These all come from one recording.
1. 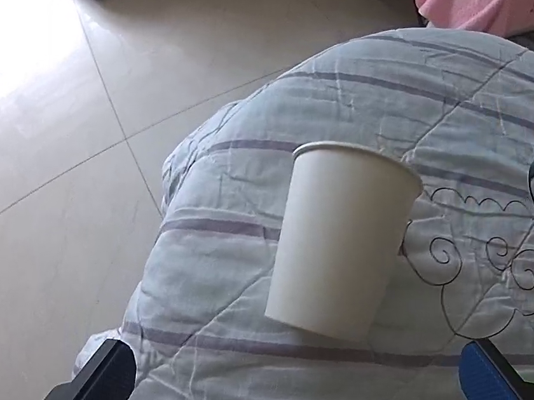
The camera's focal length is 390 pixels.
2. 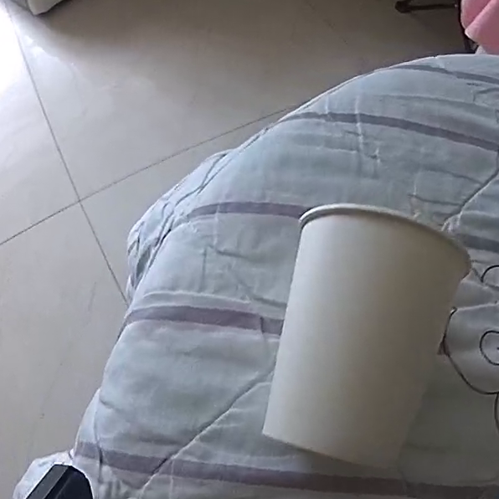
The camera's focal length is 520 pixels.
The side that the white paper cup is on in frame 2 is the right.
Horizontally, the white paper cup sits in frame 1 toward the right.
